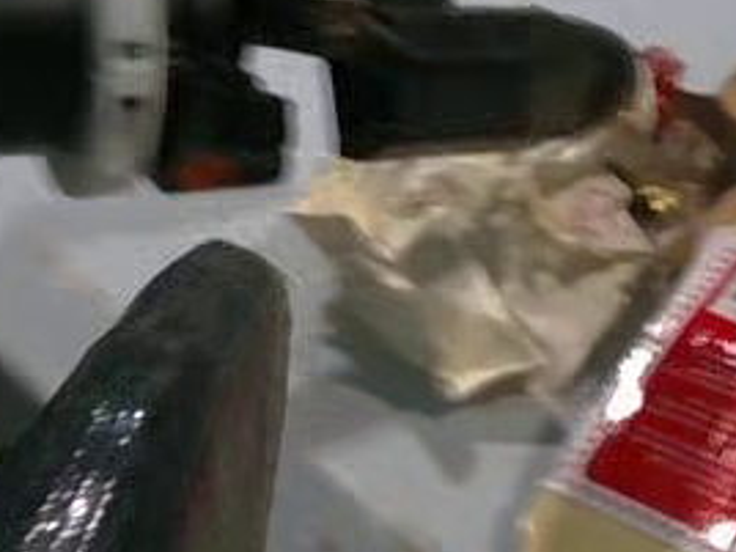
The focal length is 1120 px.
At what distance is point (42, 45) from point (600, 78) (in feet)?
0.37

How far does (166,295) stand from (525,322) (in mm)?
212

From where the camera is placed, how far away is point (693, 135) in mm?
362

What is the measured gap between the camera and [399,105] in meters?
0.20

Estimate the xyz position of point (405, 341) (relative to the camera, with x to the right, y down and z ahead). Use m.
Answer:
(0.010, 0.017, 0.286)

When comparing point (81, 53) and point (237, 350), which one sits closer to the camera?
point (237, 350)

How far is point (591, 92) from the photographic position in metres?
0.23

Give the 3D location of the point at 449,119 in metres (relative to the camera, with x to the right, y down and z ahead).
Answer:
(0.015, -0.030, 0.210)

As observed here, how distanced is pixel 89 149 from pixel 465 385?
0.12 metres

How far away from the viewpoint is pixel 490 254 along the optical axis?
0.29 metres

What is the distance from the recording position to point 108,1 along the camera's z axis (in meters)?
0.19

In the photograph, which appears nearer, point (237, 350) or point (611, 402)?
point (237, 350)

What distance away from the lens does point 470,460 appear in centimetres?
27.5

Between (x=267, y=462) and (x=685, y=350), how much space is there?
178 mm

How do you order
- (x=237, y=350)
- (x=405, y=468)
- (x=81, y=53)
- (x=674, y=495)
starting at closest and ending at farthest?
(x=237, y=350), (x=81, y=53), (x=674, y=495), (x=405, y=468)

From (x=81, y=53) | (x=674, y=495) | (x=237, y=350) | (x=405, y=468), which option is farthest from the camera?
(x=405, y=468)

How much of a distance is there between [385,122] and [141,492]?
147 millimetres

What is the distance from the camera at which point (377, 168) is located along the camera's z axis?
320 mm

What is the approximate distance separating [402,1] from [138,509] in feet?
0.60

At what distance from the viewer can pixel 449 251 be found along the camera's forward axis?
293 mm

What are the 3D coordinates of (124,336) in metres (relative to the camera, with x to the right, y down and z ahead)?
(-0.017, 0.004, 0.080)

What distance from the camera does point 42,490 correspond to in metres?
0.07

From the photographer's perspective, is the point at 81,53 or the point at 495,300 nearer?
the point at 81,53
